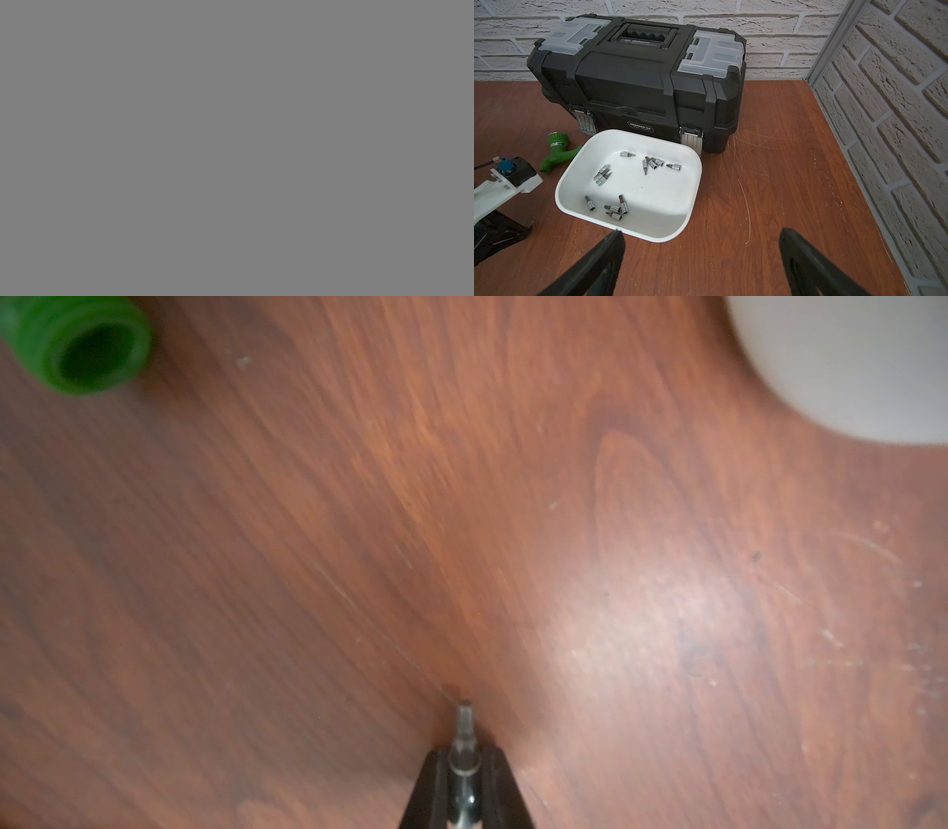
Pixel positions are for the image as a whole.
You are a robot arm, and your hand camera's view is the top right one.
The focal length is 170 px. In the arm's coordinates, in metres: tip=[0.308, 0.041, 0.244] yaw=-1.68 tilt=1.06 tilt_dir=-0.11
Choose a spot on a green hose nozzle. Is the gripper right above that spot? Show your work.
Green hose nozzle: at (559, 151)
Spot straight below the gripper: (703, 256)
Gap right in the image ≈ -0.325 m
Gap up in the image ≈ 0.185 m
Image right, in the arm's axes = (cos(yaw), sin(yaw)) = (cos(-1.68), sin(-1.68)) = (-0.109, -0.994)
Image up, in the arm's axes = (-sin(yaw), cos(yaw)) = (0.994, -0.109)
Move = gap right × image right + gap up × image up = -0.325 × (-0.109, -0.994) + 0.185 × (0.994, -0.109) = (0.219, 0.303) m
New position = tip + move = (0.308, 0.041) + (0.219, 0.303) = (0.527, 0.344) m
Length of the move = √(0.219² + 0.303²) = 0.374 m
Lined up (within 0.02 m)? 0.374 ≥ 0.02, so no
